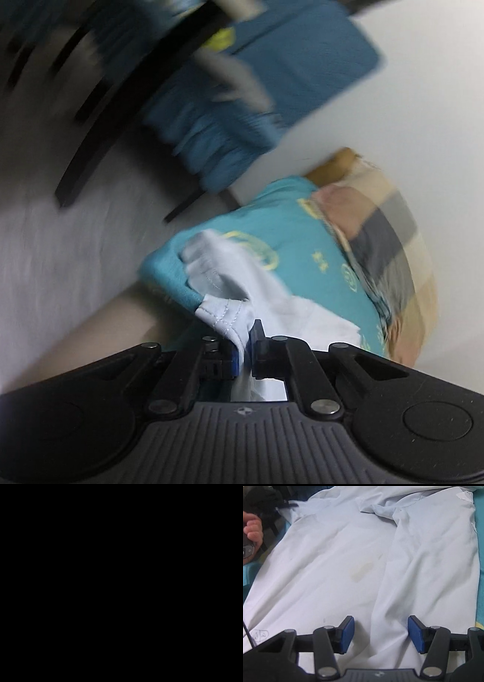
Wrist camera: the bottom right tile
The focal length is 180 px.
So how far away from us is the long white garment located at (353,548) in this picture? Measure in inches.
10.0 inches
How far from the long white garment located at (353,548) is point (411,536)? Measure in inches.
3.4 inches
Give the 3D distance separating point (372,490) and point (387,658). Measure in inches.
15.2 inches
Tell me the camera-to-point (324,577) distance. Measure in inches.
9.2 inches
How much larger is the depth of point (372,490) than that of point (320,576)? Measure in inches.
6.2 inches
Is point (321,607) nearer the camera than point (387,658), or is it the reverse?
Point (387,658)
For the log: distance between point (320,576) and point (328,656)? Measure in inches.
7.0 inches
